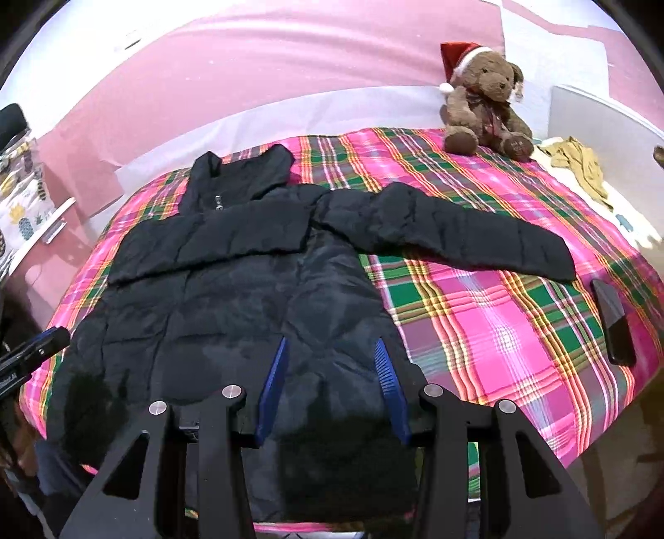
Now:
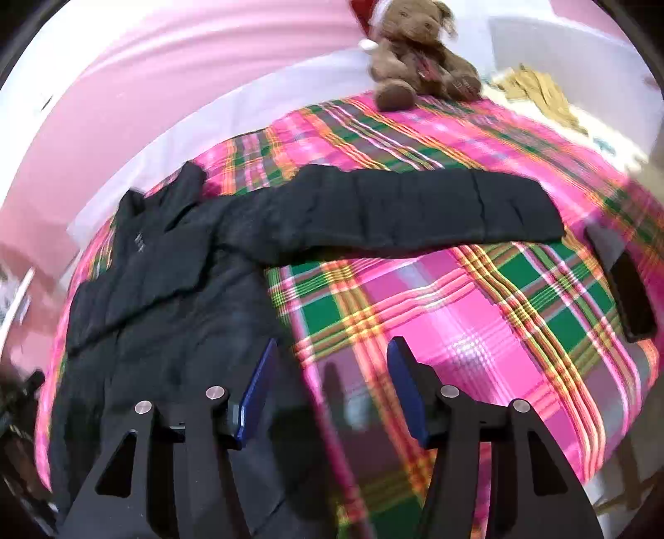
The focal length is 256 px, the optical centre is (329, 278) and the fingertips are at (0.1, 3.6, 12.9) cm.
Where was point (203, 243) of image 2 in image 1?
[305, 218]
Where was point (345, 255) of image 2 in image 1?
[421, 258]
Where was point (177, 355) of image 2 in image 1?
[278, 299]
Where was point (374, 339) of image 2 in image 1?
[445, 317]
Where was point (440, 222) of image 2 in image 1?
[494, 250]
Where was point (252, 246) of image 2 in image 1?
[351, 232]
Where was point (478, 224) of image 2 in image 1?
[518, 258]
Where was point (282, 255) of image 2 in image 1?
[377, 245]
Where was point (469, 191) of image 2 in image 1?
[515, 234]
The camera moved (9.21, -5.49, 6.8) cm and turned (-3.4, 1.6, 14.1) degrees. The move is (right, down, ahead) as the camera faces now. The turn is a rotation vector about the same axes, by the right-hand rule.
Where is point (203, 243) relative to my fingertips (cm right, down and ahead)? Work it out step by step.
In image 1: (305, 218)
Lens distortion: too large to triangulate
Depth ≈ 30.8 cm
Right of the camera ≈ -16.7 cm
Down from the camera ≈ -4.6 cm
Offset = (right, down, depth) - fingertips = (-16.7, -4.6, 30.8) - (0.1, 3.6, 12.9) = (-16.8, -8.2, 17.9) cm
Would closing now pinch that exact spot? no
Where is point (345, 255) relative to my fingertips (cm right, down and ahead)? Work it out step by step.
In image 1: (421, 258)
Lens distortion: too large to triangulate
Depth ≈ 27.8 cm
Right of the camera = (x - centre x) · depth / focal length = (345 - 329) · 27.8 / 256 = 1.7 cm
Down from the camera = (y - centre y) · depth / focal length = (255 - 278) · 27.8 / 256 = -2.5 cm
Offset = (right, down, depth) - fingertips = (1.7, -2.5, 27.8) - (0.1, 3.6, 12.9) = (1.6, -6.1, 14.9) cm
Would closing now pinch that exact spot? no
